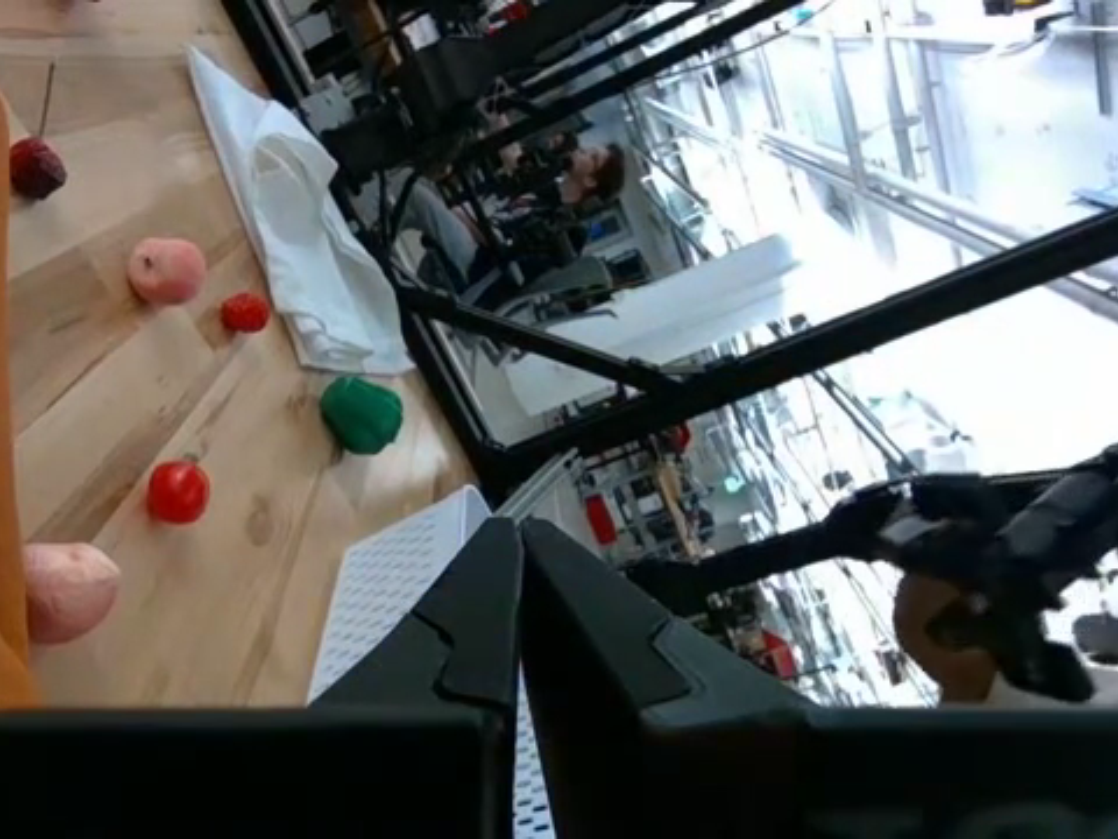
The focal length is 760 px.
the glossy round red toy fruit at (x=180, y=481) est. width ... 23 mm
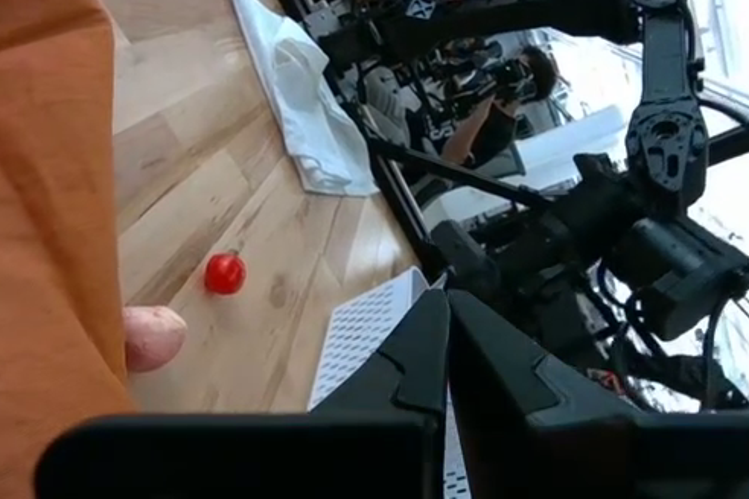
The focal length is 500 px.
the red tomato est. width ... 24 mm
